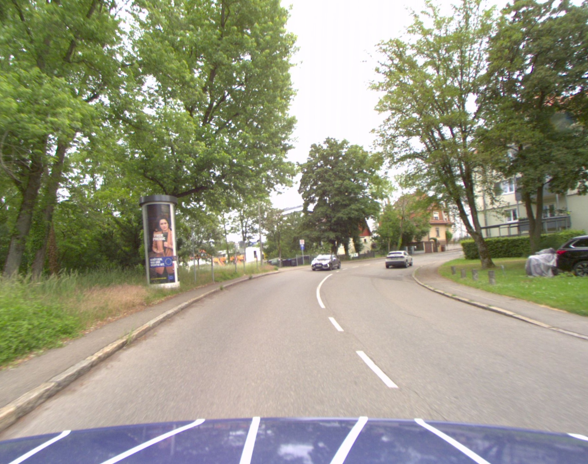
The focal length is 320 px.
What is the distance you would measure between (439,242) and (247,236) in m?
33.8

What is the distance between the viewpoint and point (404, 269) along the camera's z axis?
86.5ft

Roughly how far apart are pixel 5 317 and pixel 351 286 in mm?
13948

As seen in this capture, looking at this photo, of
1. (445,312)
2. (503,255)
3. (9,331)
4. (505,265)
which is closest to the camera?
(9,331)

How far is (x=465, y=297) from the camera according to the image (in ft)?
38.1

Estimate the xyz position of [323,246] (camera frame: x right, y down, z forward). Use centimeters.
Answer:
(385, 217, 4581)

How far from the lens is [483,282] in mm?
14087

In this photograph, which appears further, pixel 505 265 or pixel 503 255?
pixel 503 255

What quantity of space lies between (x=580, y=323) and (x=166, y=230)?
12801 mm

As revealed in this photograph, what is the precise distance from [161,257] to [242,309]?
507cm

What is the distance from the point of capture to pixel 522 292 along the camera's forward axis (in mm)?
11189

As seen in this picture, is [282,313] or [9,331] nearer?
[9,331]

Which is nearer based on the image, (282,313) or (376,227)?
(282,313)

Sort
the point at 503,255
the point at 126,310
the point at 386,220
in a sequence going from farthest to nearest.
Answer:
the point at 386,220 > the point at 503,255 > the point at 126,310

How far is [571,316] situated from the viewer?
7.93m

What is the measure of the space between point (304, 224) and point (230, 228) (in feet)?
58.2

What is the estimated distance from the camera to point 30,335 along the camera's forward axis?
481cm

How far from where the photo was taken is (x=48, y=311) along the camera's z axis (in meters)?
5.98

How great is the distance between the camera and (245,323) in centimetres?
772

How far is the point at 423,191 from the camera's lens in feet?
76.7

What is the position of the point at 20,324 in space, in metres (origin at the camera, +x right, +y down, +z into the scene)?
(-4.58, 1.53, 4.67)

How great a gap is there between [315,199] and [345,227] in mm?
7219

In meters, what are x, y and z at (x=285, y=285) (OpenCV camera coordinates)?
(-0.57, 2.83, 16.59)
